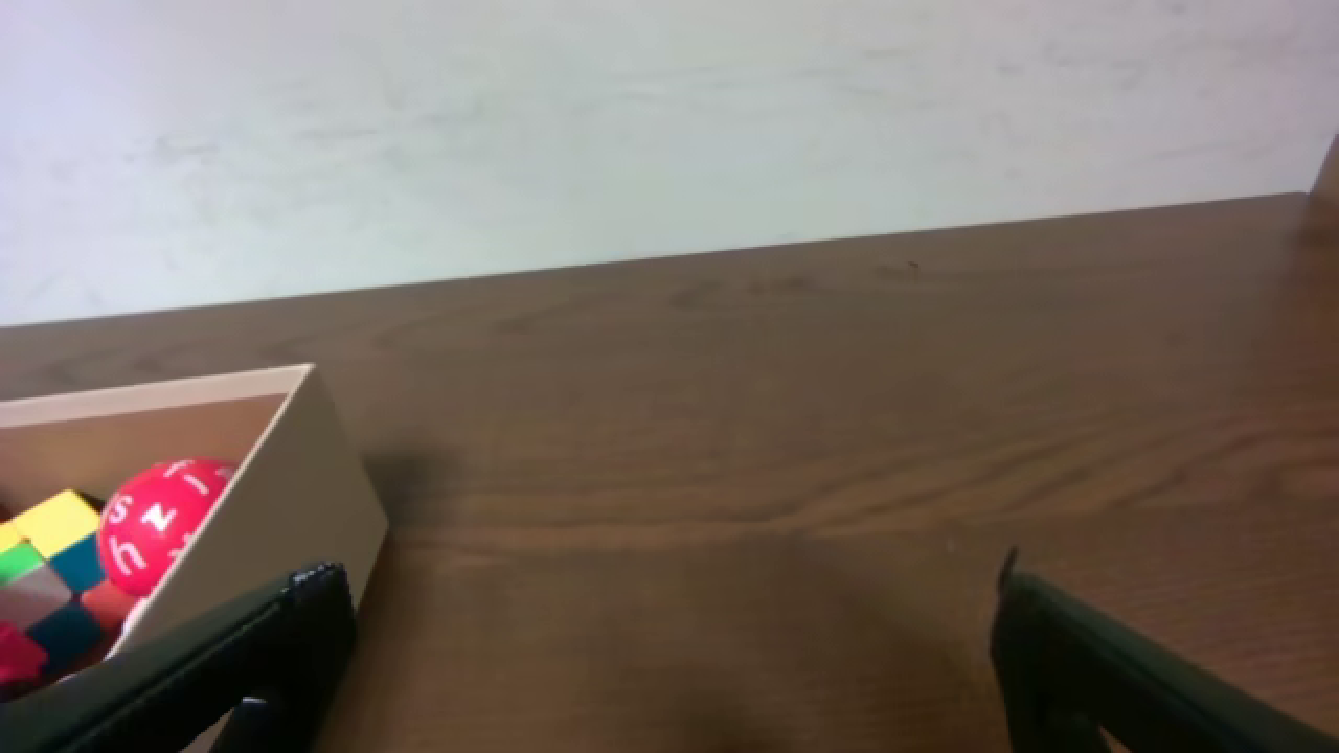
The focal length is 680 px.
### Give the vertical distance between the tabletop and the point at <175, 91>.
0.185 metres

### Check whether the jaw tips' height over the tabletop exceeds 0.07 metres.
yes

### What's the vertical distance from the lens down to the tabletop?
0.247 metres

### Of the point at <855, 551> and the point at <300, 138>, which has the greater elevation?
the point at <300, 138>

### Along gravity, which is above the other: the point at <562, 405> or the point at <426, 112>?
the point at <426, 112>

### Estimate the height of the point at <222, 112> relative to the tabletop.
0.165 metres

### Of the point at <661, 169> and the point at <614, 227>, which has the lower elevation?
the point at <614, 227>

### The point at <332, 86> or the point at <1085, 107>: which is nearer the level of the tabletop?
the point at <1085, 107>

